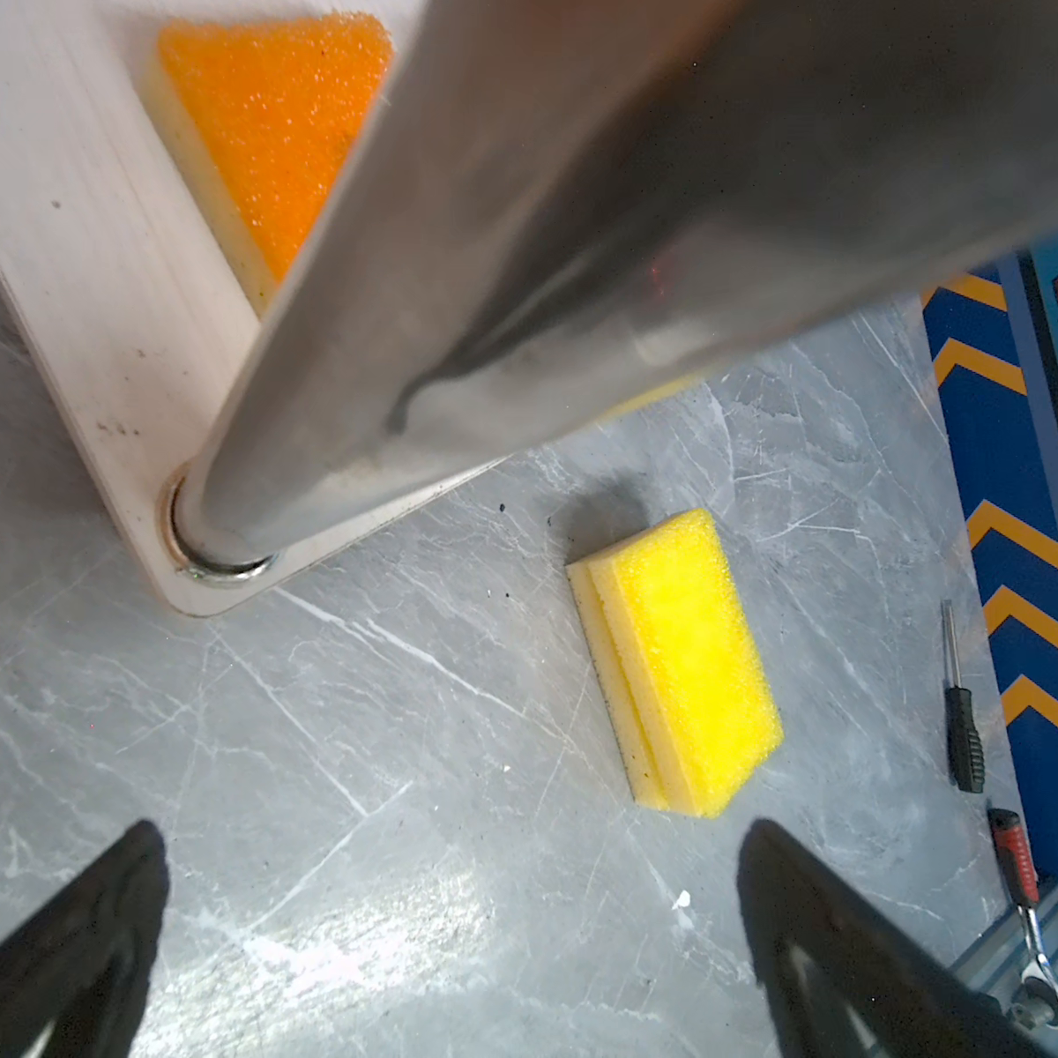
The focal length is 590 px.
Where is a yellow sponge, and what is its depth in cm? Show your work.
Location: (680, 670)
Opposite edges: (604, 696), (754, 646)
Apparent size = √((754 − 604)² + (696 − 646)²) = 158 px
Actual size ≈ 7.8 cm
Distance = focal length × actual size / apparent size = 590 × 7.8 / 158 = 29.1 cm
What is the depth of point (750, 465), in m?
0.396
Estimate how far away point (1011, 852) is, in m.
0.493
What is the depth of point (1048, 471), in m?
0.577
